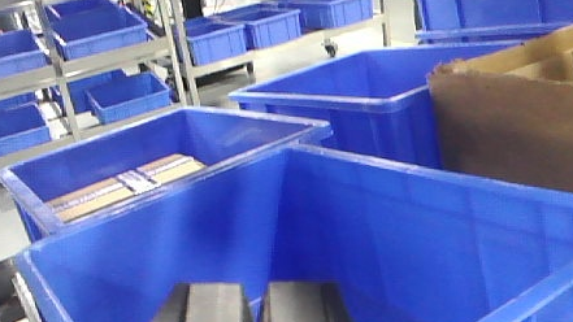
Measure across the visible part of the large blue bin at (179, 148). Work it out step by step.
Actual size ~ 34.2 cm
Edge pixels: (18, 203), (273, 116)
Size in pixels = sqrt((273 - 18)**2 + (203 - 116)**2) = 269 px
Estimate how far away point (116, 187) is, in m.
1.010
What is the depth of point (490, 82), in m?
0.691
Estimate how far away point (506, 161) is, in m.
0.703
